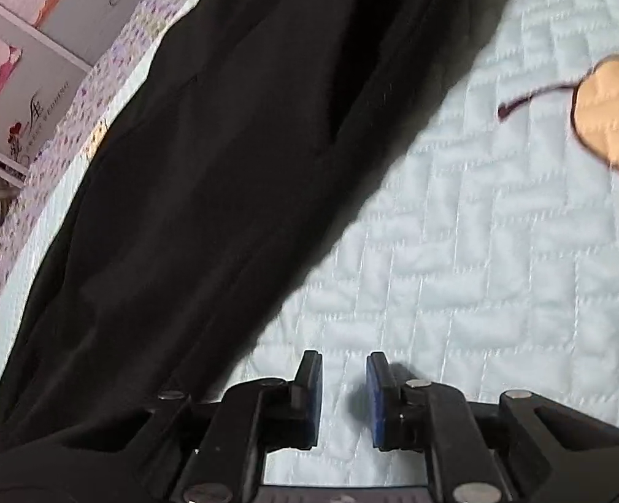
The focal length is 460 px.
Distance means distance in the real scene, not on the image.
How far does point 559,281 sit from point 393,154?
0.093m

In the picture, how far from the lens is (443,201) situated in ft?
0.521

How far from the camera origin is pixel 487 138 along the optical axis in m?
0.157

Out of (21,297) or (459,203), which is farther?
(21,297)

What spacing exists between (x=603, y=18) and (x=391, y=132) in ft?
0.349

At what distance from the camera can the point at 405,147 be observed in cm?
18.5

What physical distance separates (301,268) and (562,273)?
4.32 inches

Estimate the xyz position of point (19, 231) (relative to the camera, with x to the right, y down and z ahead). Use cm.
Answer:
(-75.2, -5.2, 101.8)

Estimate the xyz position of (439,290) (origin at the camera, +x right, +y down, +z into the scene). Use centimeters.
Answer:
(4.2, 1.3, 14.6)

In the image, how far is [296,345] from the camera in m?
0.180

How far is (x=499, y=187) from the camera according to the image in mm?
145

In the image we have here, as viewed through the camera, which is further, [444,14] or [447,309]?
[444,14]

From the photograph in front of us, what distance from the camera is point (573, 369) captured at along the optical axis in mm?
106

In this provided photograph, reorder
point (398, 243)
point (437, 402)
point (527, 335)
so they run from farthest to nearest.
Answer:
point (398, 243), point (527, 335), point (437, 402)

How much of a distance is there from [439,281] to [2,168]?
8.762 ft

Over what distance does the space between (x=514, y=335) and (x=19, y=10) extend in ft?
8.279

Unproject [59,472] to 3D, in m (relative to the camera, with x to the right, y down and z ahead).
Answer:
(-0.038, 0.033, 0.056)

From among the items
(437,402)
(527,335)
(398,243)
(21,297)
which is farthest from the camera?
(21,297)

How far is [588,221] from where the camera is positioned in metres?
0.119

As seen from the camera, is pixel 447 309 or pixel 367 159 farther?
pixel 367 159

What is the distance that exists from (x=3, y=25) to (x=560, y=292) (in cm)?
255.3

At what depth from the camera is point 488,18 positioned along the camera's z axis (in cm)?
18.3

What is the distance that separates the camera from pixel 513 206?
13.9cm
